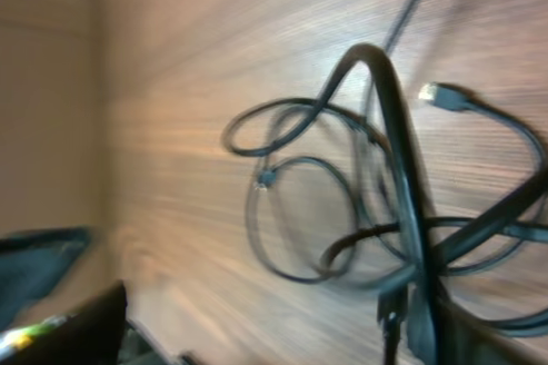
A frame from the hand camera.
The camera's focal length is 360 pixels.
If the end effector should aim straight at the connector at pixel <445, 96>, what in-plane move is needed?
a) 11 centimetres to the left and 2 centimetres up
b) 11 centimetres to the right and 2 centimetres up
b) 11 centimetres to the right and 2 centimetres up
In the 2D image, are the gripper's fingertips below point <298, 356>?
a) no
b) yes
a) no
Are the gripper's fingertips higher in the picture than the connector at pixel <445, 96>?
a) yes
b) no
b) no
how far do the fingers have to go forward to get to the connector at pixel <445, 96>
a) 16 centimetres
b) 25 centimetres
a) 16 centimetres
